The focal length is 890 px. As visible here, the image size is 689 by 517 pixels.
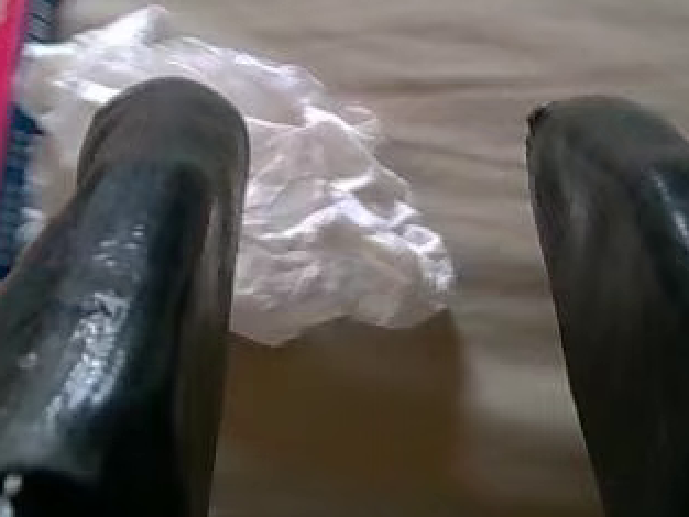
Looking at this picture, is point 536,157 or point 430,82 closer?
point 536,157

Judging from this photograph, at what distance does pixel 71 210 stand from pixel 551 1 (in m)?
0.182

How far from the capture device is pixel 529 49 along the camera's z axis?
217 millimetres

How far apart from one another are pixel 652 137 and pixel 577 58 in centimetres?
14.2

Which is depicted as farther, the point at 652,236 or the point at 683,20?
the point at 683,20

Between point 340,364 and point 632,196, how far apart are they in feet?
0.401

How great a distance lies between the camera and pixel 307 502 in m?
0.192

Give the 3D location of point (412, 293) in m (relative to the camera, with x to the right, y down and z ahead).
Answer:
(0.013, 0.006, 0.174)

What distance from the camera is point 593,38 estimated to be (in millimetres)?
219

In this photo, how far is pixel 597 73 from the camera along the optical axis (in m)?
0.215

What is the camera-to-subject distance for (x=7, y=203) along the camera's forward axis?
0.611ft

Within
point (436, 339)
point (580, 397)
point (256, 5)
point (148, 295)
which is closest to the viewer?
point (148, 295)

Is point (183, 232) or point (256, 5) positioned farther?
point (256, 5)

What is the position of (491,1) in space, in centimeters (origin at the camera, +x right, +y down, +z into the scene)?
(3.8, -6.7, 22.2)

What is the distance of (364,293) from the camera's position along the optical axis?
174mm

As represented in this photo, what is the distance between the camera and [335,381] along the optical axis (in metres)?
0.189

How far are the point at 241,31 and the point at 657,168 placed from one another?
159 mm

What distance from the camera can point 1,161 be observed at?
0.614ft

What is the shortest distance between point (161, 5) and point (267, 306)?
91 millimetres

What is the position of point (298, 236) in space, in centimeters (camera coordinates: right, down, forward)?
(-0.9, -0.5, 17.0)

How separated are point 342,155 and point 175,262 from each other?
0.120m

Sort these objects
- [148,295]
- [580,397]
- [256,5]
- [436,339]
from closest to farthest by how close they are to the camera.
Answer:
[148,295] < [580,397] < [436,339] < [256,5]

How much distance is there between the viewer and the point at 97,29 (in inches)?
8.37
